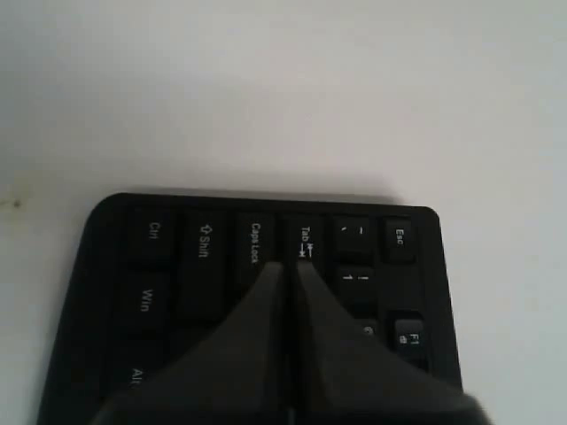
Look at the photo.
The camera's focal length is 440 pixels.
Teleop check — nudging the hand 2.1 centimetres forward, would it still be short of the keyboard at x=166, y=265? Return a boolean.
true
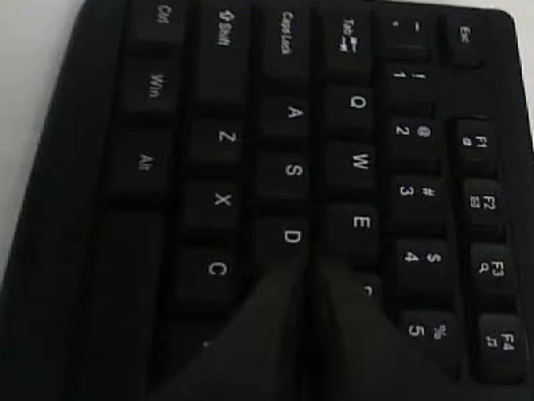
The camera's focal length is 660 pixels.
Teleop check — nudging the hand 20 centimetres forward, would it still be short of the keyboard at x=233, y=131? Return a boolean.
false
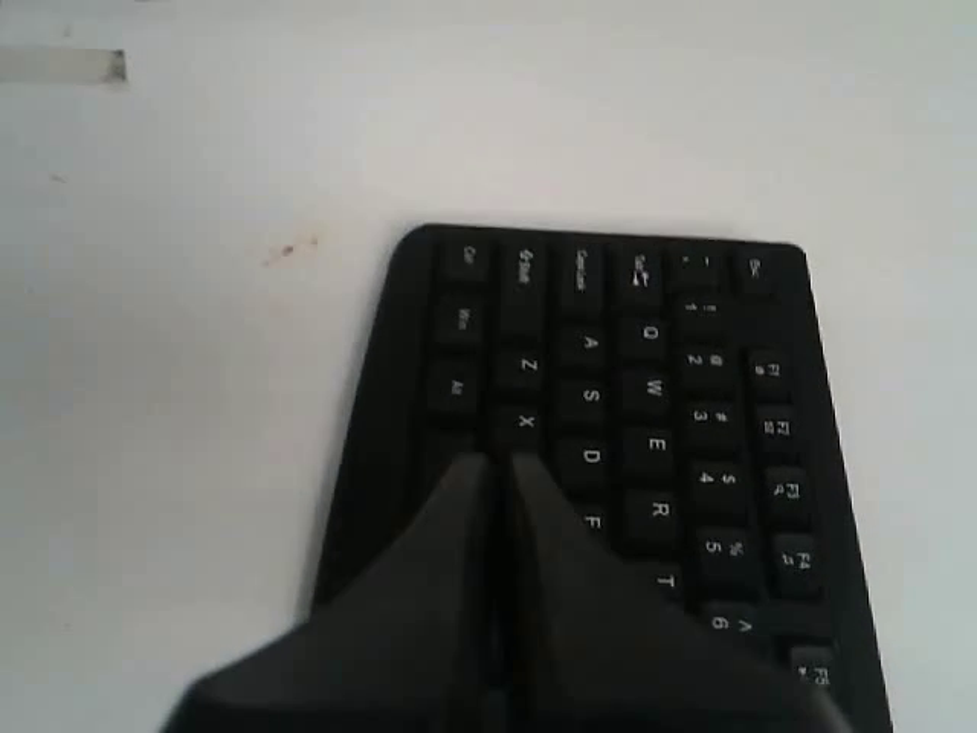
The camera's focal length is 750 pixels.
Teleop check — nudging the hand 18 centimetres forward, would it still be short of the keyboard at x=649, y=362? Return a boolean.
false
